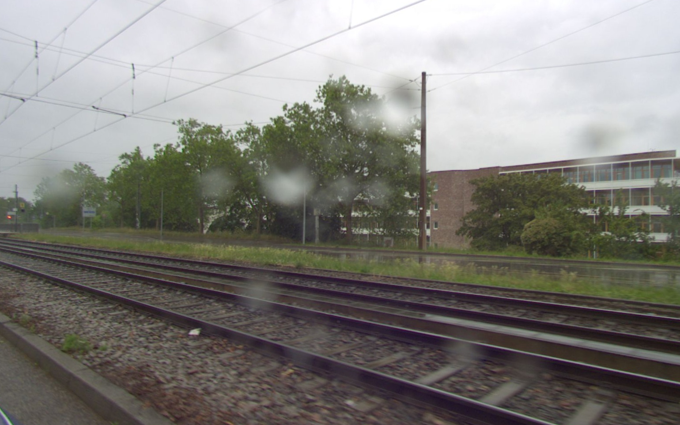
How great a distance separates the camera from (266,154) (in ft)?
129

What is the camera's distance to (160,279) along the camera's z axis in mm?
11602

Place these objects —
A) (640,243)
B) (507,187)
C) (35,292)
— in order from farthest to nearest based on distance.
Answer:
(507,187) > (640,243) > (35,292)

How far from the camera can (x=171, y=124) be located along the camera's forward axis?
54.3m

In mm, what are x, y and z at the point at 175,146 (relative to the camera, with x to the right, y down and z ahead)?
(-20555, -8067, 56488)

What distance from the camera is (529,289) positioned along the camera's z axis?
872 cm

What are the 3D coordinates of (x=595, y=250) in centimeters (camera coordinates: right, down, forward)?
(1752, 250, 2936)

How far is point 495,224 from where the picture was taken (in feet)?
112

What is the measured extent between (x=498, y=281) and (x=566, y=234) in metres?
16.6

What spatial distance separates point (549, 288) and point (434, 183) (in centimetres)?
3090

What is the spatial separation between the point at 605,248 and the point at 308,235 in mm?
24939

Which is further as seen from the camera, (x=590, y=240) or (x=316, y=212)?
(x=316, y=212)

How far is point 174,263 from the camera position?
16.6 metres

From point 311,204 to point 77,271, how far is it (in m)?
31.0

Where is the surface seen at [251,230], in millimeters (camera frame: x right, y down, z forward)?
(-10419, 2093, 52720)

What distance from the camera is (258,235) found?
1832 inches

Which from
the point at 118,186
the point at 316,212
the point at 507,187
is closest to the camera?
the point at 507,187

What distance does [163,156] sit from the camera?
62.3 m

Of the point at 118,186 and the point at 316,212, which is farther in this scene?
the point at 118,186

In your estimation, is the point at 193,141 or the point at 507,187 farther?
the point at 193,141

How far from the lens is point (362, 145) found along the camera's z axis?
4011cm

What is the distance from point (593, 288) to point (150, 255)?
1818 centimetres

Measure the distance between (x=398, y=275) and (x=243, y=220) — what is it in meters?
44.5
